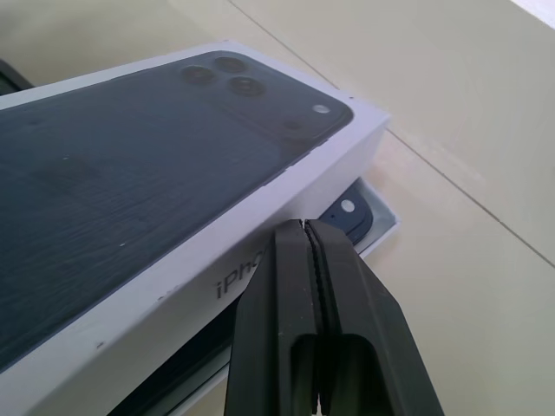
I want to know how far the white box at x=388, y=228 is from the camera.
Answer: Approximately 16.0 cm.
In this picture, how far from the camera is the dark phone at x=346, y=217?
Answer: Approximately 14.4 cm.
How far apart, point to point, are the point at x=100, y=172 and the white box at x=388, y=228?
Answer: Approximately 12.3 cm.
